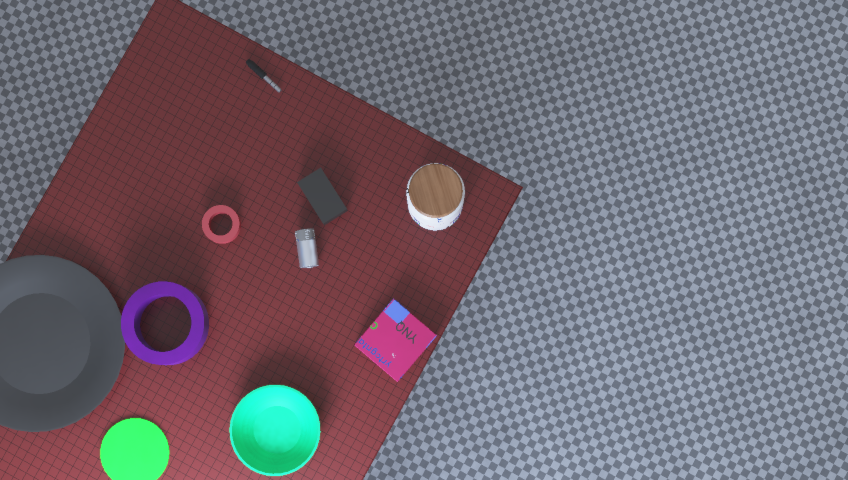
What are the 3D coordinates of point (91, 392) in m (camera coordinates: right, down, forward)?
(-0.443, 0.203, 2.188)

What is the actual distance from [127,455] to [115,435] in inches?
1.23

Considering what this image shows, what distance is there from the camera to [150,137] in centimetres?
223.3

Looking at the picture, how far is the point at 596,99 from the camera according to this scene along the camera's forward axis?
285.2 centimetres

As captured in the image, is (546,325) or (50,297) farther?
(546,325)

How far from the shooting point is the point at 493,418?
280.4 centimetres

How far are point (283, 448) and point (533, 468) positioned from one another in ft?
2.361

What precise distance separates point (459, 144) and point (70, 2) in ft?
2.375

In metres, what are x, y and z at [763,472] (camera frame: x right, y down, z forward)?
(0.577, 0.395, 2.794)

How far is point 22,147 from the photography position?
2.848 metres

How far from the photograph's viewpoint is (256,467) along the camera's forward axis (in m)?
2.163

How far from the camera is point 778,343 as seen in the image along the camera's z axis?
281.3 centimetres

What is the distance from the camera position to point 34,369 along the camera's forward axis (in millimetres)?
2202

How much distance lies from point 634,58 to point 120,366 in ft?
3.712

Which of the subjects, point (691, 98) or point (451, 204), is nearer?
point (451, 204)

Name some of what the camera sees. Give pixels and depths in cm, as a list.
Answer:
- bowl (274, 430): 219.4 cm

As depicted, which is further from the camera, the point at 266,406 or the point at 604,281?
the point at 604,281

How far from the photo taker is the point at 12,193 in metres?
2.841
